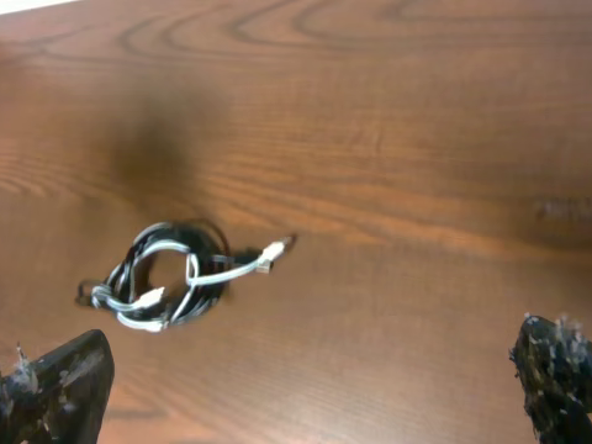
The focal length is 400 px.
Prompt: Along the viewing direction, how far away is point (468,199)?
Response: 31.2 cm from the camera.

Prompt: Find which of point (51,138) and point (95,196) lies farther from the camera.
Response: That's point (51,138).

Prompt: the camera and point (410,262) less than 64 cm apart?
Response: yes

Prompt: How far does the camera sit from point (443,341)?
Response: Maybe 28.5 cm.

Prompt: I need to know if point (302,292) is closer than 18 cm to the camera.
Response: no

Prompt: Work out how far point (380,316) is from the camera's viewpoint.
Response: 30.8 cm.

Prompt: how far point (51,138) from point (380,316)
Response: Around 52.0 cm, point to point.

